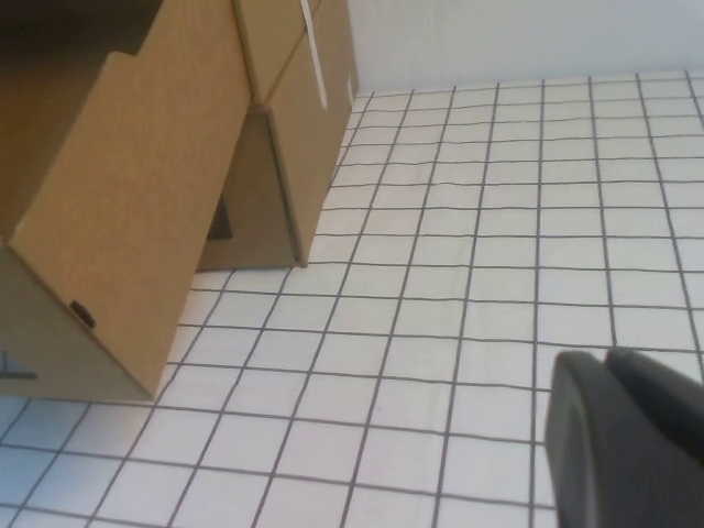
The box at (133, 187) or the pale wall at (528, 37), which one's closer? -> The box.
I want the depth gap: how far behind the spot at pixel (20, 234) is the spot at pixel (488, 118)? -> Roughly 470 mm.
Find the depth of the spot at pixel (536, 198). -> Roughly 571 mm.
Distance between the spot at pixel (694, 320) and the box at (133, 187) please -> Roughly 355 mm.
